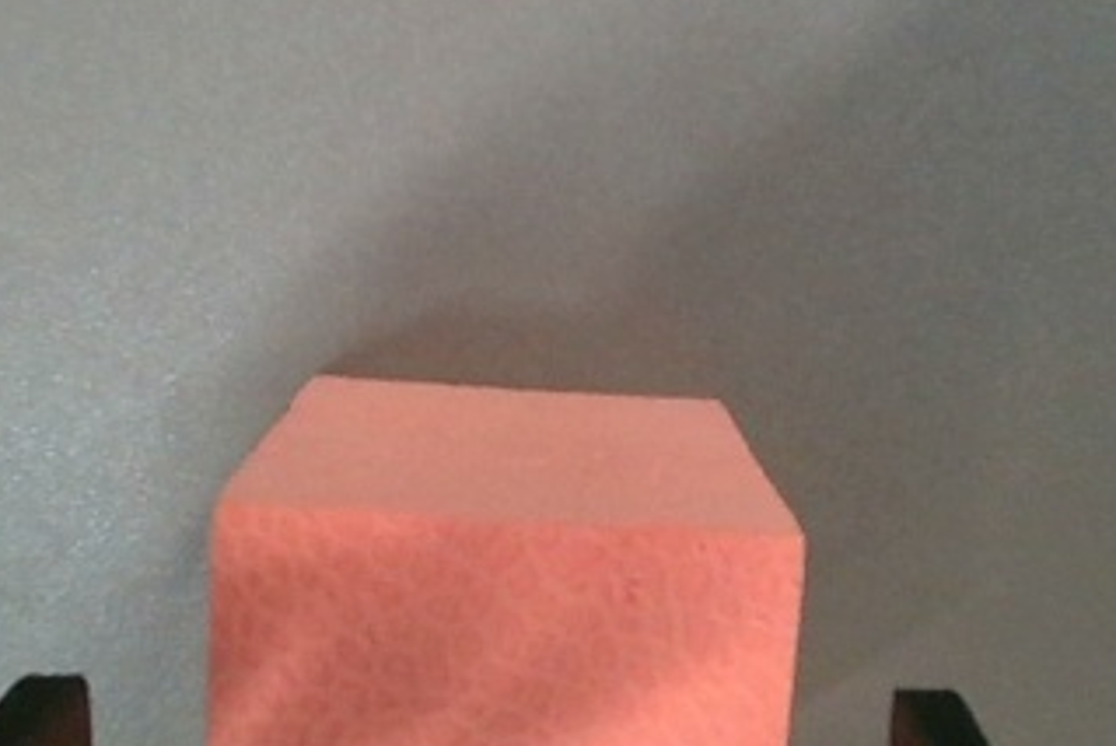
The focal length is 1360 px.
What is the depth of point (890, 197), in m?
0.193
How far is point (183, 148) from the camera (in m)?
0.191
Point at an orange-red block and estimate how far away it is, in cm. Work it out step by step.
Location: (509, 607)
Opposite edges: (210, 710), (786, 737)
Size in pixels = √((786 − 210)² + (737 − 710)²) = 577 px
True size ≈ 5.9 cm
Distance = focal length × true size ÷ size in pixels = 1360 × 5.9 ÷ 577 = 13.9 cm
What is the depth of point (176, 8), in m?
0.189
